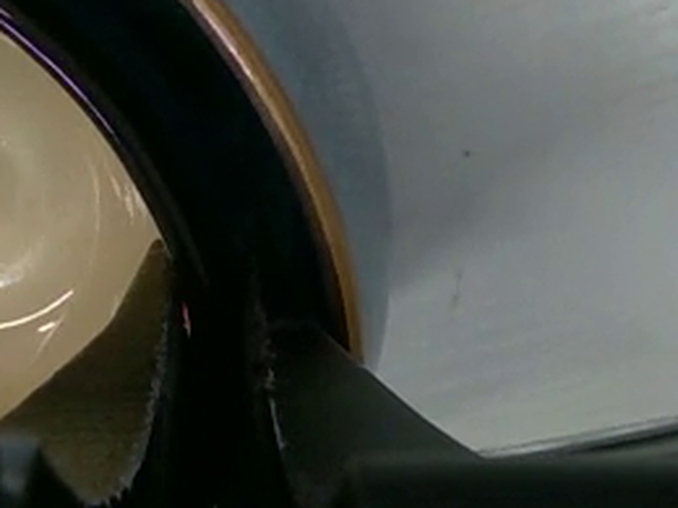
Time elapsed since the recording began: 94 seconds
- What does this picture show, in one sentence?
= A close-up shows dark gripper fingers by a round object with a glossy cream area, a black band and a copper-coloured edge, next to a pale grey surface.
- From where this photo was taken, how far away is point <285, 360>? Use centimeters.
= 10.1
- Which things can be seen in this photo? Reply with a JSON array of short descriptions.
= ["glossy cream-coloured rounded surface", "black curved band", "copper-coloured curved edge", "pale grey surface", "dark gripper fingers"]
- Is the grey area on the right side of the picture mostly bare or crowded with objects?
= It is mostly bare, with just a few small marks.
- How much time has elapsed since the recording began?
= 94 seconds
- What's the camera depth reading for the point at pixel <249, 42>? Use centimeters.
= 11.5
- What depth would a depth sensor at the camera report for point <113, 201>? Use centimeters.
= 17.0
